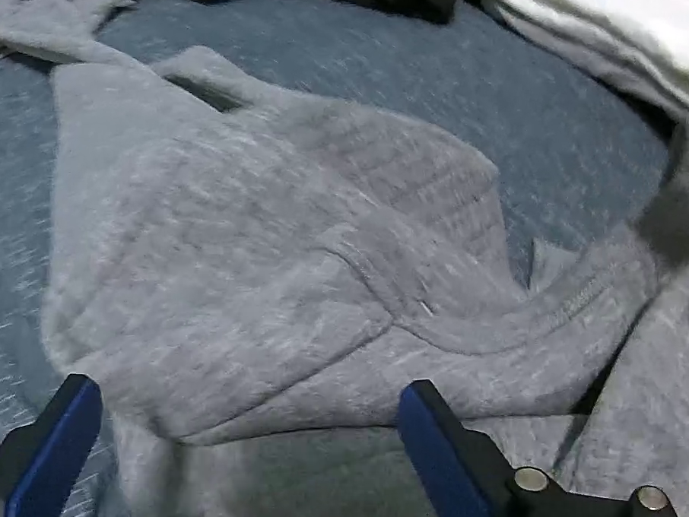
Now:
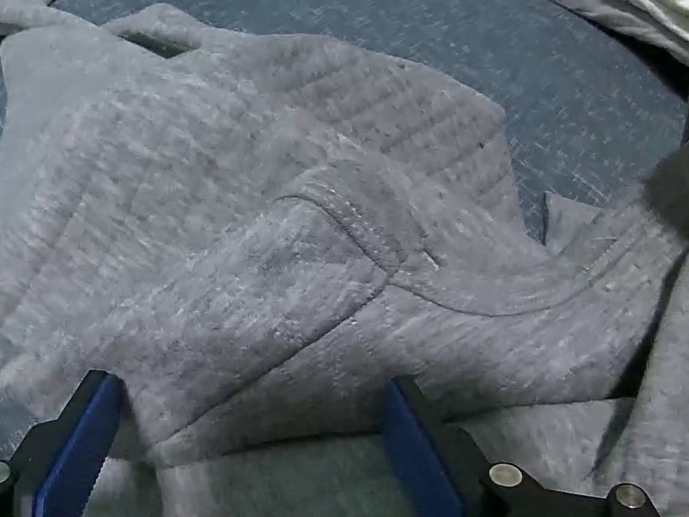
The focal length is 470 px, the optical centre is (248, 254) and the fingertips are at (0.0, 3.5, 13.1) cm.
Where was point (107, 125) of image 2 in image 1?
[171, 169]
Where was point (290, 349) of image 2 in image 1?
[315, 366]
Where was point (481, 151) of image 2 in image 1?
[475, 204]
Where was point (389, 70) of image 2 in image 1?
[402, 132]
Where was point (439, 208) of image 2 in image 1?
[433, 252]
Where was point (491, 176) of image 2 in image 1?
[483, 224]
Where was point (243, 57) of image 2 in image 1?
[283, 120]
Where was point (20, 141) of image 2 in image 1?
[84, 171]
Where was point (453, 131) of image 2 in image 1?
[452, 186]
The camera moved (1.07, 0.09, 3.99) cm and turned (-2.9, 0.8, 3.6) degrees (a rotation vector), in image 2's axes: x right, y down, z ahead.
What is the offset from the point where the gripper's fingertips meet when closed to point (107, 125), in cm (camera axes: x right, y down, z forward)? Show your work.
Match in image 1: (171, 169)
Lens distortion: too large to triangulate
Estimated depth ≈ 15.5 cm
Right of the camera ≈ -4.9 cm
Down from the camera ≈ -4.5 cm
From the fingertips = (right, down, depth) - fingertips = (-4.9, -4.5, 15.5) - (0.0, 3.5, 13.1) = (-4.9, -8.0, 2.4) cm
If I closed now, would that point be between the fingertips? no
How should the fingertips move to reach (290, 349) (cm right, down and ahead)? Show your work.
Match in image 1: (315, 366)
Lens distortion: too large to triangulate
Estimated depth ≈ 11.3 cm
Right of the camera = (x - centre x) × depth / focal length = (290 - 248) × 11.3 / 470 = 1.0 cm
Down from the camera = (y - centre y) × depth / focal length = (349 - 254) × 11.3 / 470 = 2.3 cm
From the fingertips = (right, down, depth) - fingertips = (1.0, 2.3, 11.3) - (0.0, 3.5, 13.1) = (1.0, -1.2, -1.8) cm
If I closed now, would that point be between the fingertips? maybe
